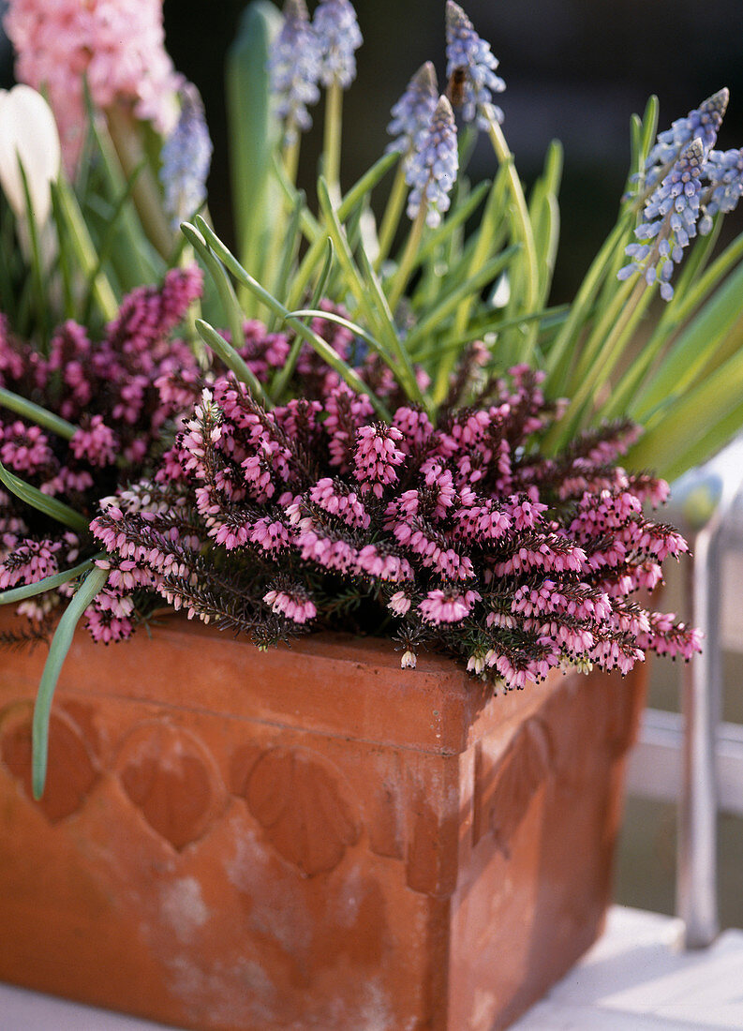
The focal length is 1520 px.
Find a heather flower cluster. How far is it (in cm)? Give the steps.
Location: (401, 531)
Opposite edges: (104, 502), (681, 552)
Apparent size = sqrt((681 - 104)^2 + (552 - 502)^2) = 579 px
Physical size: about 20.5 cm
Depth = focal length * physical size / apparent size = 1520 * 20.5 / 579 = 53.8 cm
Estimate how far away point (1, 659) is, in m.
0.60
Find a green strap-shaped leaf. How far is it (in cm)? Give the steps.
Location: (53, 674)
Opposite edges: (35, 796), (93, 569)
Apparent size = sqrt((93 - 35)^2 + (796 - 569)^2) = 234 px
Physical size: about 7.8 cm
Depth = focal length * physical size / apparent size = 1520 * 7.8 / 234 = 50.7 cm
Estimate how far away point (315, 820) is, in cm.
56.4
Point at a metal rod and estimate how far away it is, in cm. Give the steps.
Location: (701, 752)
Opposite edges: (694, 947), (716, 514)
Apparent size = sqrt((716 - 694)^2 + (947 - 514)^2) = 434 px
Physical size: about 19.8 cm
Depth = focal length * physical size / apparent size = 1520 * 19.8 / 434 = 69.3 cm
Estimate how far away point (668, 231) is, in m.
0.54
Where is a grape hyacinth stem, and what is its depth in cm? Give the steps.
Location: (517, 216)
Opposite edges: (488, 104), (527, 358)
Apparent size = sqrt((527 - 488)^2 + (358 - 104)^2) = 257 px
Physical size: about 10.6 cm
Depth = focal length * physical size / apparent size = 1520 * 10.6 / 257 = 62.7 cm
